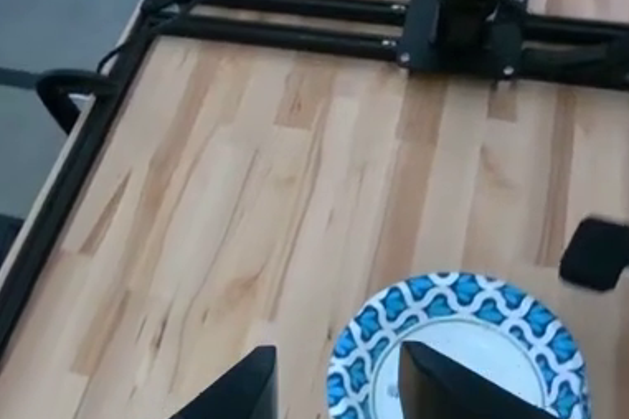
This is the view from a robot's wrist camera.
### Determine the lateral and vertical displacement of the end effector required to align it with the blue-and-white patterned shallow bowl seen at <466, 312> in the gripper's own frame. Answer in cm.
The gripper should go 13.6 cm right and 12.3 cm down.

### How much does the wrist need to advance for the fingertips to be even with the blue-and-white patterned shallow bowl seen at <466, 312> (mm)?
Roughly 305 mm ahead of the tips.

